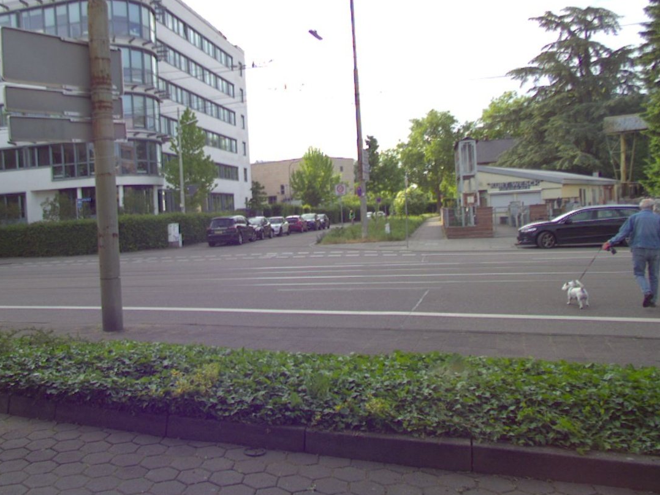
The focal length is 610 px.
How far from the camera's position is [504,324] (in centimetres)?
952

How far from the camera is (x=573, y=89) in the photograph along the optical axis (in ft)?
250

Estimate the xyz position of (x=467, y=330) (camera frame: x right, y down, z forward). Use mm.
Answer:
(1807, 1077, 8667)

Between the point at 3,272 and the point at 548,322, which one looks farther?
the point at 3,272

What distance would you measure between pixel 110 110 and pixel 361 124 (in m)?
23.0

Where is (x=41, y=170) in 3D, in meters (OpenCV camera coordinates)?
(-19.78, -5.10, 39.39)

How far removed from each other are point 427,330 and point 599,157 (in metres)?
74.0

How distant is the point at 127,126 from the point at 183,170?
103ft

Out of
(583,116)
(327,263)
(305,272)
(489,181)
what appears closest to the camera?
(305,272)

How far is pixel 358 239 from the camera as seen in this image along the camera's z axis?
32.1 meters

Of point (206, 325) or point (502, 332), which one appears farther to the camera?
point (206, 325)

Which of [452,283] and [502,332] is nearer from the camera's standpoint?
[502,332]

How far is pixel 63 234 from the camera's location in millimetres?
30498

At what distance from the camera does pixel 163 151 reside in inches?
1944

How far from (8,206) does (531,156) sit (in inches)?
2261

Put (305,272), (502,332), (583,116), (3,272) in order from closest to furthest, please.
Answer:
(502,332), (305,272), (3,272), (583,116)

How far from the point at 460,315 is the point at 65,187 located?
35455 millimetres

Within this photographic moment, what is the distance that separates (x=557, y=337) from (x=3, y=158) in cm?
4482

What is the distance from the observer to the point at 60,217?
3538cm

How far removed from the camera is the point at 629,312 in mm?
10188

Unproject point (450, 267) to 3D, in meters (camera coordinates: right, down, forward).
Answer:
(3.23, 0.52, 17.58)

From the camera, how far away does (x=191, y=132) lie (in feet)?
134

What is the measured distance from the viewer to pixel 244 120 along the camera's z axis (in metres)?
72.8
